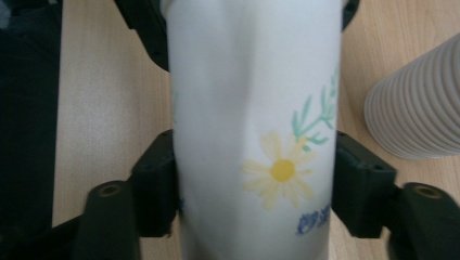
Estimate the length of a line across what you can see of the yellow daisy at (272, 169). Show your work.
Actual size ≈ 2.0 cm
Opposite edges: (241, 169), (310, 171)
Size in the image = sqrt((310 - 241)^2 + (171 - 169)^2) = 69 px
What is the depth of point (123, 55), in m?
0.191
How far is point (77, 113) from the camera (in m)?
0.179
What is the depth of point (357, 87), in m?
0.202
